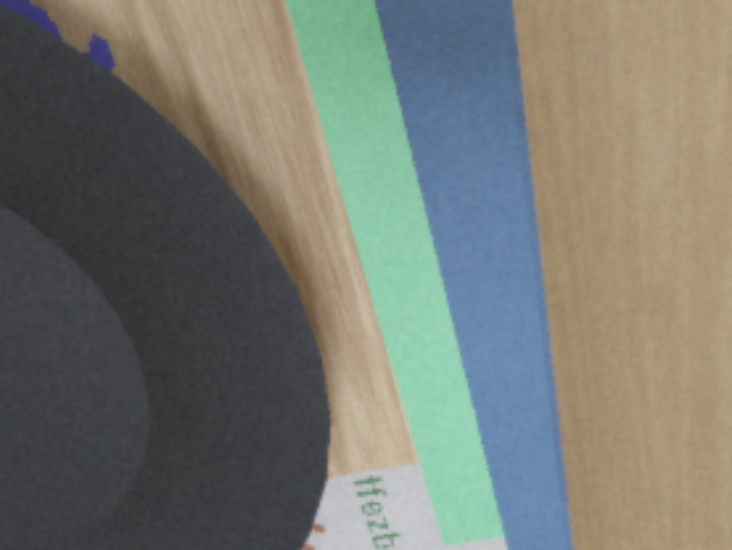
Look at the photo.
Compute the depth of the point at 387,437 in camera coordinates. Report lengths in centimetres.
~25.9 centimetres
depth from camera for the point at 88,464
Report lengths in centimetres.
~26.4 centimetres
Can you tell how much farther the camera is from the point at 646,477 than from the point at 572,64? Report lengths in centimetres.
~27.0 centimetres
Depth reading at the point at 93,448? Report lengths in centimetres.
~26.1 centimetres
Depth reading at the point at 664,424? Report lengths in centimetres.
~134.8 centimetres
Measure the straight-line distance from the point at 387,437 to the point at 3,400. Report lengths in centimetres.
~9.3 centimetres
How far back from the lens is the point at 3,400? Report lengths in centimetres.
~25.6 centimetres
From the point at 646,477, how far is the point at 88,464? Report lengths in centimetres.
~124.6 centimetres
